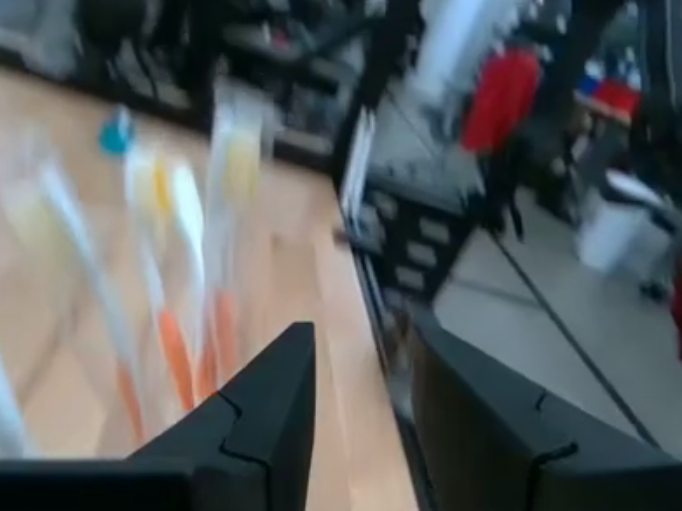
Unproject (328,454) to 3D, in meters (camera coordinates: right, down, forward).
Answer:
(-0.008, 0.120, 0.343)

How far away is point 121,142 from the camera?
23.91 inches

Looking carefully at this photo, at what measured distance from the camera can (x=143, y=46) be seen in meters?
0.755

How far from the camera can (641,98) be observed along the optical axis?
2.221ft

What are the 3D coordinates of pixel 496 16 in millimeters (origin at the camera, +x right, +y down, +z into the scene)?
(1339, -2079, 4925)

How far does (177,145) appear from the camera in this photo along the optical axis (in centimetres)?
70.3

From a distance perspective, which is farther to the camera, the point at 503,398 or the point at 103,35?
the point at 103,35

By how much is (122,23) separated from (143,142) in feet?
0.576

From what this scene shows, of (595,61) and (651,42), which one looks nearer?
(651,42)

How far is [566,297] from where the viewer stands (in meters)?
3.334

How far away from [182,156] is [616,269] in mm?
3978

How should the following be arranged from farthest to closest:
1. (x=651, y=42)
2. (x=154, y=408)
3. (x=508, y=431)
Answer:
1. (x=651, y=42)
2. (x=154, y=408)
3. (x=508, y=431)

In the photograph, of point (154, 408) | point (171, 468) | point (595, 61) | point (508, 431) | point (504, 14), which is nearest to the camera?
point (171, 468)

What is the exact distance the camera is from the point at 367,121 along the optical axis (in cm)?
77.5

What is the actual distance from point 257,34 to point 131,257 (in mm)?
1043

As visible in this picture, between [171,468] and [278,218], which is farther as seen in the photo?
[278,218]

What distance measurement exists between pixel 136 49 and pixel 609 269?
12.855 ft

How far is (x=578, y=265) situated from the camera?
12.980ft

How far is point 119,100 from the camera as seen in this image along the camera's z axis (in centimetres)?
73.6

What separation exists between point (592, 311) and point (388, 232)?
2.806 m

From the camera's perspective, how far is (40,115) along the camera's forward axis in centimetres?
61.9

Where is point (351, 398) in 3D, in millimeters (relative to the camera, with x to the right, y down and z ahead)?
(6, 100, 399)
